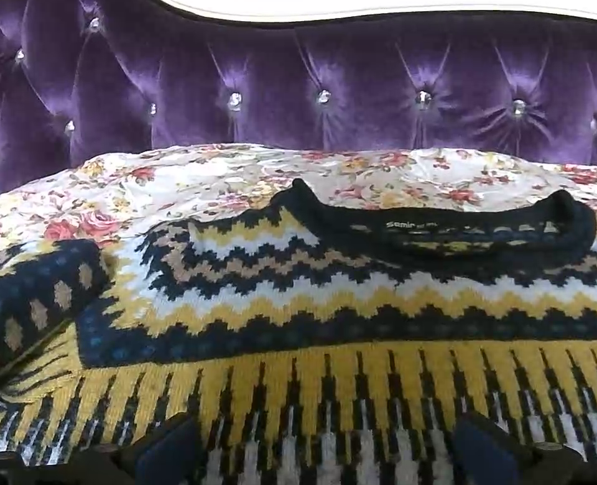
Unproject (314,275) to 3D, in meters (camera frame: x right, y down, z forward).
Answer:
(0.007, 0.015, 0.203)

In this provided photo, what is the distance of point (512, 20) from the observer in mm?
381

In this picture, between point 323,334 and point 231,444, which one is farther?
point 323,334

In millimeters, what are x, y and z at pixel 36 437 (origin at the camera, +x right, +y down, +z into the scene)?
(-88, 60, 125)

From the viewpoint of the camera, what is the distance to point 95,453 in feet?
0.29

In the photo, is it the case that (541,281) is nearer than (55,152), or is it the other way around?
(541,281)

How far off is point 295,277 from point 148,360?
7.5 centimetres

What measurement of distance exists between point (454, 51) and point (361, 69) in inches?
3.56

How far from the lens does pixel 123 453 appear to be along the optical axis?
0.09 meters

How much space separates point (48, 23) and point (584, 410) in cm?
55.1

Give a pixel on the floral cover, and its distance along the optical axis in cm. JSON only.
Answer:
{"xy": [222, 183], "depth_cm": 32.7}

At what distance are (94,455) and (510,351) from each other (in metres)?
0.14

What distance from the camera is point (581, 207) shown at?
248mm

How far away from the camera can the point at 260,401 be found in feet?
0.46

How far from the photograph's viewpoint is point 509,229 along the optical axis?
24.3 cm

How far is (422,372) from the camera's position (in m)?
0.15

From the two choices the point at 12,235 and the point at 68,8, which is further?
the point at 68,8

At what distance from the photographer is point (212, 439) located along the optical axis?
0.416 feet
